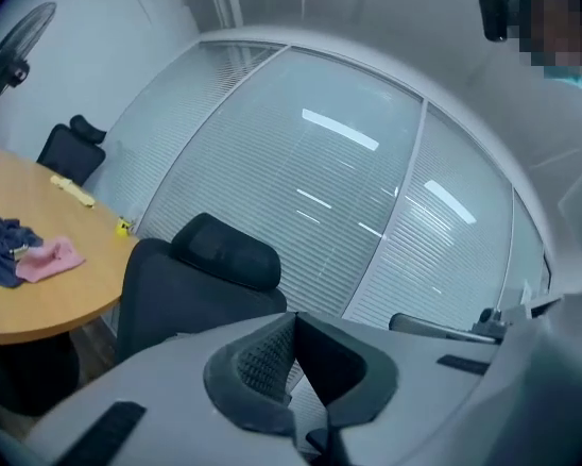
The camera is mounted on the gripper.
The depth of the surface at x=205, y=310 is 39.5 cm.
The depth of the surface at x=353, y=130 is 71.8 cm.
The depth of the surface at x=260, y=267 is 52.1 cm.
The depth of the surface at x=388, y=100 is 74.5 cm.
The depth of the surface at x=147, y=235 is 66.1 cm.
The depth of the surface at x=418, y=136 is 69.0 cm.
